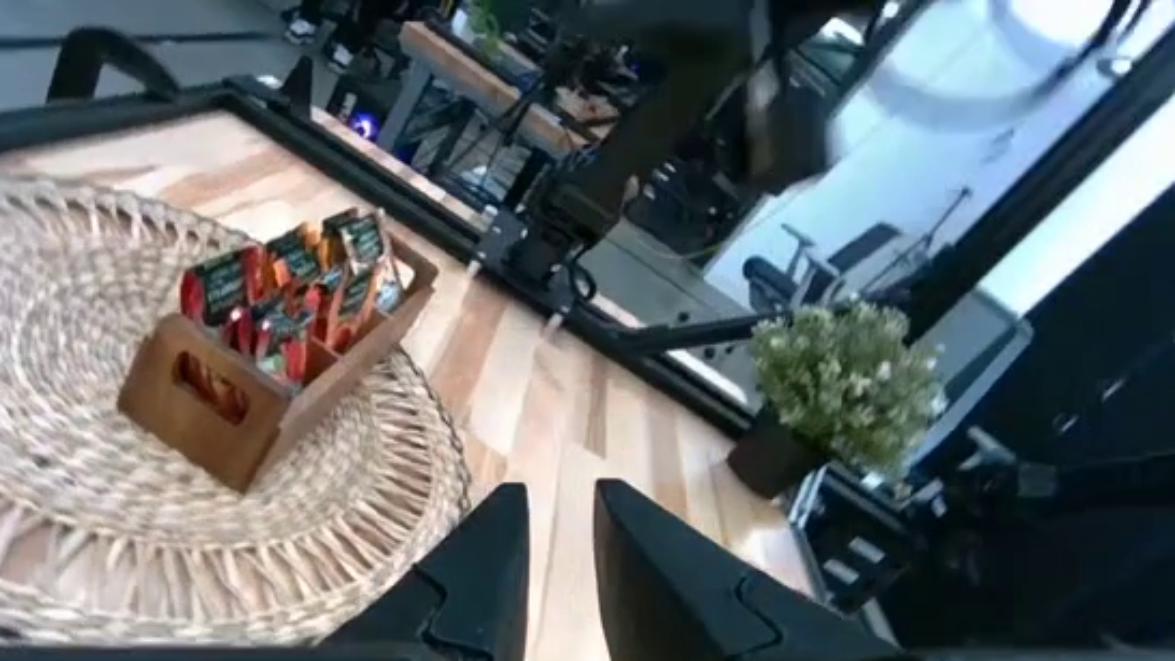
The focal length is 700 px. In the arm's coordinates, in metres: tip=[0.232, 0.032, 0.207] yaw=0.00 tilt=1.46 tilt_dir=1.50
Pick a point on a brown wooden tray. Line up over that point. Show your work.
Brown wooden tray: at (229, 388)
Where the gripper would land: below the image
Offset right in the image ≈ -0.076 m
Offset up in the image ≈ 0.205 m
Image right, in the arm's axes = (cos(yaw), sin(yaw)) = (cos(0.00), sin(0.00)) = (1.000, 0.000)
Image up, in the arm's axes = (-sin(yaw), cos(yaw)) = (0.000, 1.000)
Move = offset right × image right + offset up × image up = -0.076 × (1.000, 0.000) + 0.205 × (0.000, 1.000) = (-0.076, 0.205) m
Goal = tip + move = (0.232, 0.032) + (-0.076, 0.205) = (0.156, 0.237) m
Length of the move = √((-0.076)² + 0.205²) = 0.219 m
Lined up before the move (within 0.02 m)? 0.219 ≥ 0.02, so no
